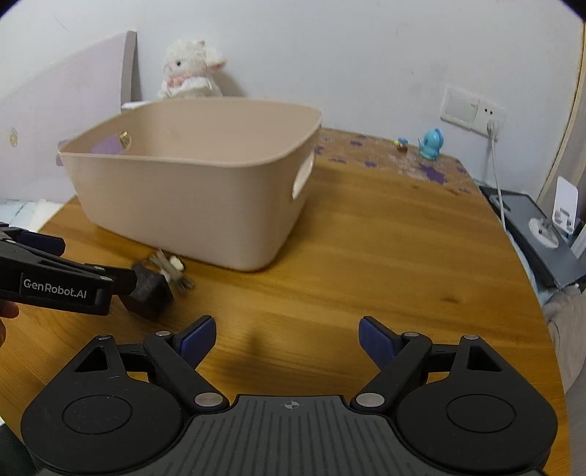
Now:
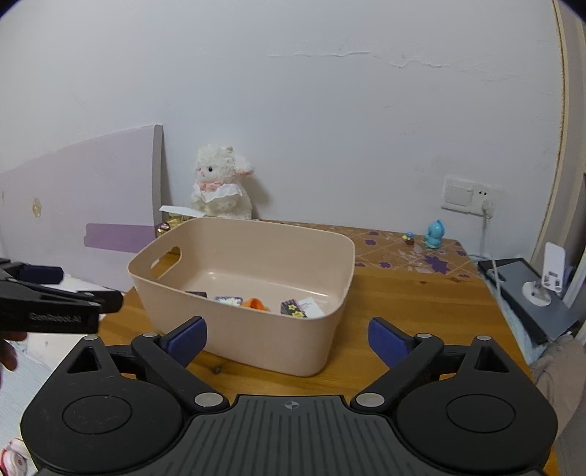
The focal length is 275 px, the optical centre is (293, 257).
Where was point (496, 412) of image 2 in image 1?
on the gripper
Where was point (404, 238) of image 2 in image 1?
[395, 144]
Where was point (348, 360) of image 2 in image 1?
[308, 256]
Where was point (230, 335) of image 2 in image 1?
[148, 207]
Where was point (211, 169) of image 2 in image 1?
[179, 63]
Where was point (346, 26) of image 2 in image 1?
out of view
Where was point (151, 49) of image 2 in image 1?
out of view
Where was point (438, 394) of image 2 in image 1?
on the gripper
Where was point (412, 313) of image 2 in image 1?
[400, 215]
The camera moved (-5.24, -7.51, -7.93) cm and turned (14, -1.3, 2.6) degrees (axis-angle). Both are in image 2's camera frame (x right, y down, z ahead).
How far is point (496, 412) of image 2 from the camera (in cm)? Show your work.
In image 1: it moves with the camera, so can't triangulate
Depth ≈ 4.3 cm
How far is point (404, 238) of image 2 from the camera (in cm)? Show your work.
In image 1: (395, 144)
Lens distortion: too large to triangulate
Depth ≈ 65.6 cm
